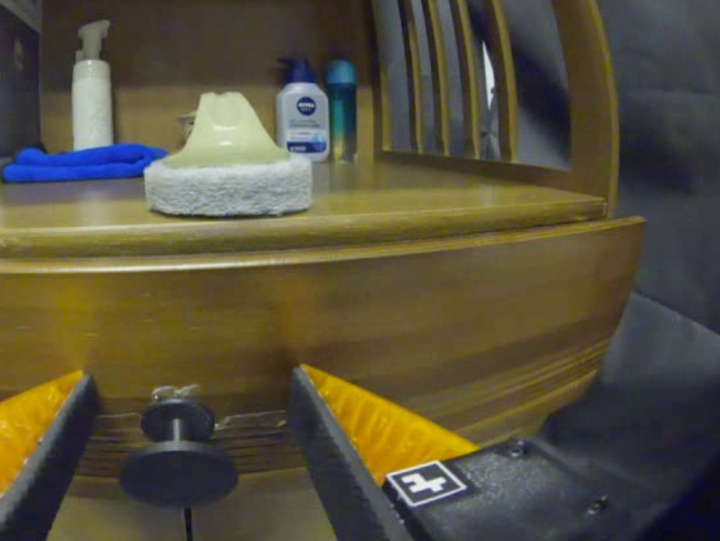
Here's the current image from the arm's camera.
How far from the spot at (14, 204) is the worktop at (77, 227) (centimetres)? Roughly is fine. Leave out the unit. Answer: 9
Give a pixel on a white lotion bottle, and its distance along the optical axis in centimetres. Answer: (302, 114), 45 cm
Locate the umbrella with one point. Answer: Umbrella not visible.
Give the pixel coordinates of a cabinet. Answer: (184, 310)
